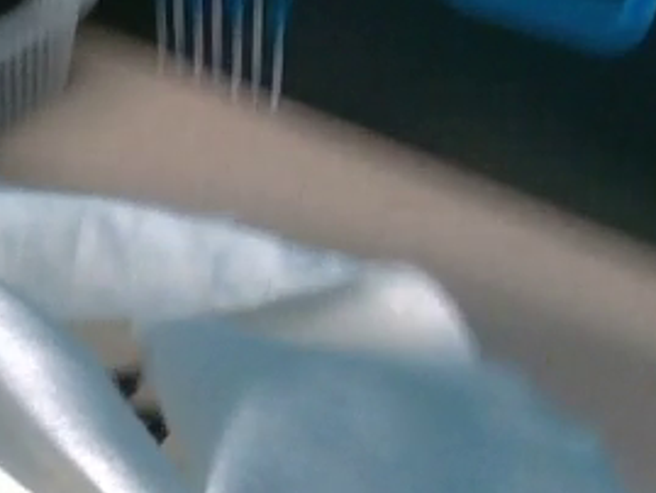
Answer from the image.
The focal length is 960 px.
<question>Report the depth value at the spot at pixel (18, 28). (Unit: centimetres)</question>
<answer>62.4 centimetres.</answer>
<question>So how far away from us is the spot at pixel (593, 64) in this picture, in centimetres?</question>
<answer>58.1 centimetres.</answer>
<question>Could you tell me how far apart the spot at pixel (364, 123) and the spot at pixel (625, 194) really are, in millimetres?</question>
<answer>185 millimetres.</answer>
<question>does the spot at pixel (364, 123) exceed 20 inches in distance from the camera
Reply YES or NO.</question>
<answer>YES.</answer>
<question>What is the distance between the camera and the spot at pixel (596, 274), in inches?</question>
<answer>24.8 inches.</answer>
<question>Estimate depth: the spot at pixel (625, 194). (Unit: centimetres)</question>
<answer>62.0 centimetres.</answer>
